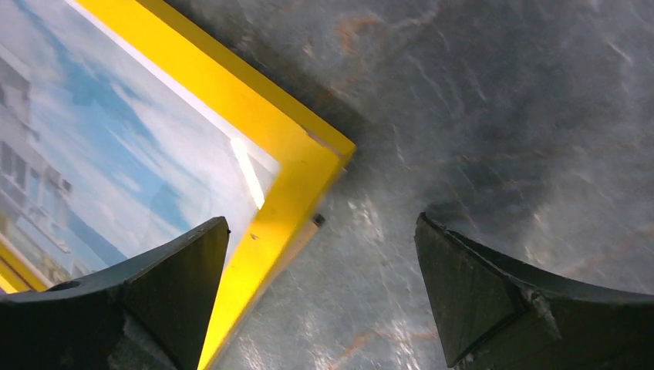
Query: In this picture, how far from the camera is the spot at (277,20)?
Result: Approximately 147 millimetres.
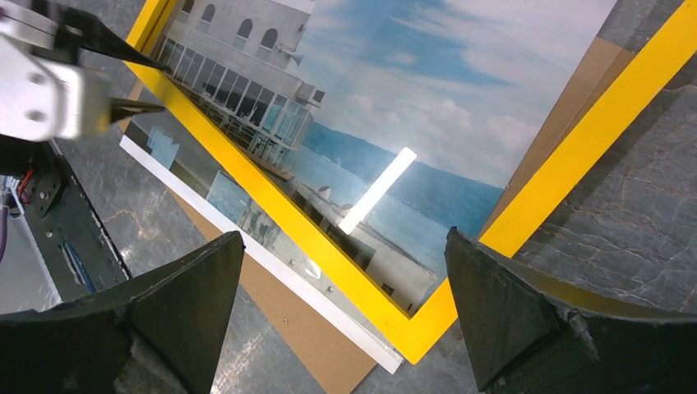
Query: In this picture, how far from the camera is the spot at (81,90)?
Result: Approximately 190 millimetres.
